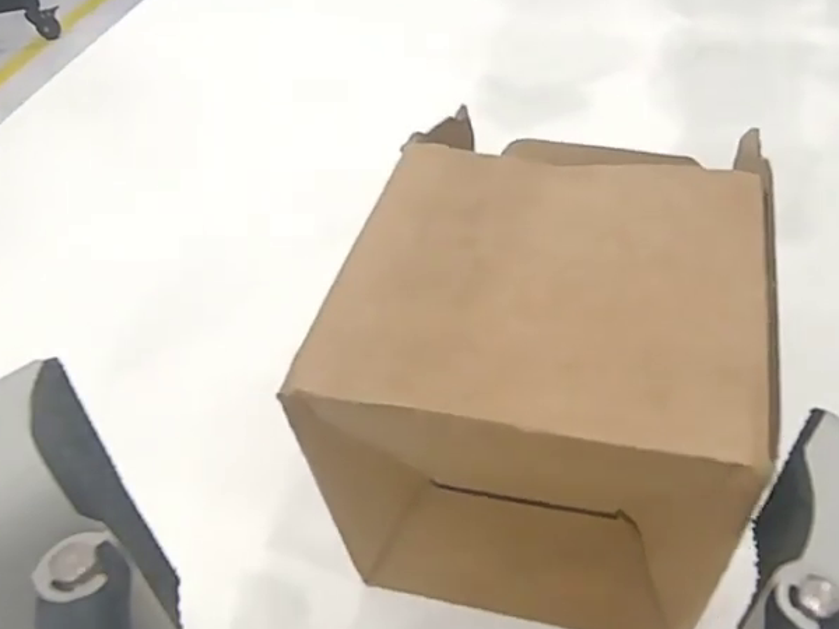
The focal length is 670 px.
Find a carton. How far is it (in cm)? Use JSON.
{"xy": [550, 305], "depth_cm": 11.7}
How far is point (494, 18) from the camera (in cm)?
39.4
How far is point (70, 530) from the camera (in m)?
0.083
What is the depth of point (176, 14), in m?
0.441
